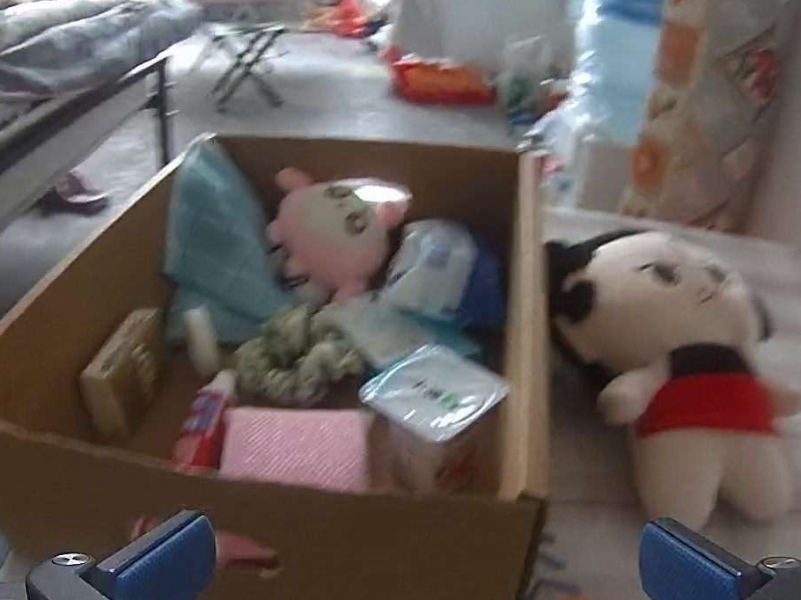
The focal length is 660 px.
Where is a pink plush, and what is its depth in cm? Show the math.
Location: (329, 232)
Edges: (268, 229), (387, 250)
Apparent size = sqrt((387 - 268)^2 + (250 - 229)^2) = 121 px
Real size: about 9.4 cm
Distance from the camera = focal length * real size / apparent size = 660 * 9.4 / 121 = 51.3 cm
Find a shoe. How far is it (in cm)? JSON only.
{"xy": [75, 197], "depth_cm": 143.6}
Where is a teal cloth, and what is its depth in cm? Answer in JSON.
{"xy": [216, 264], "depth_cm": 46.7}
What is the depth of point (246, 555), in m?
0.275
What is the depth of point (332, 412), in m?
0.376
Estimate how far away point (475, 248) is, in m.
0.461
